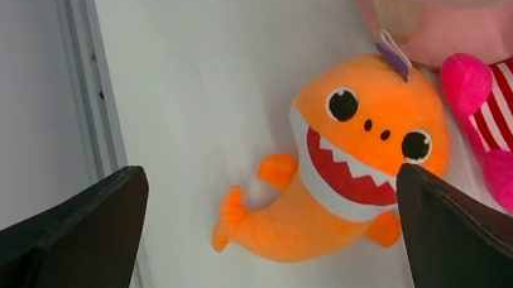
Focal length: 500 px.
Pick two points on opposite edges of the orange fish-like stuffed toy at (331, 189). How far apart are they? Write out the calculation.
Actual size ≈ 18.5 cm
Endpoints: (281, 261), (416, 70)
Size in pixels = √((416 − 281)² + (261 − 70)²) = 234 px
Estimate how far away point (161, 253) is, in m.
0.478
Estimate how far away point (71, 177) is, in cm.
53.0
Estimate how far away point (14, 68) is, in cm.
50.2
